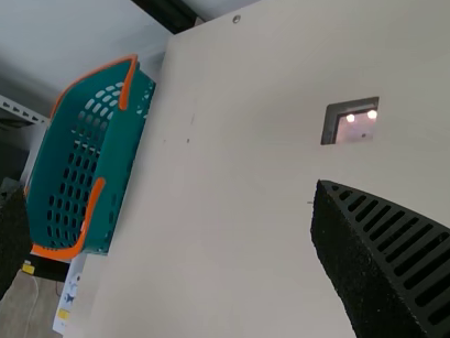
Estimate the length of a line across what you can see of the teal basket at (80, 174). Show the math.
Physical size ≈ 39.6 cm
Edge pixels: (56, 259), (112, 63)
Apparent size = sqrt((112 - 56)^2 + (259 - 63)^2) = 204 px
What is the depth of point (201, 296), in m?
0.547
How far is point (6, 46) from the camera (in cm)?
114.1
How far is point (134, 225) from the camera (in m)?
0.698
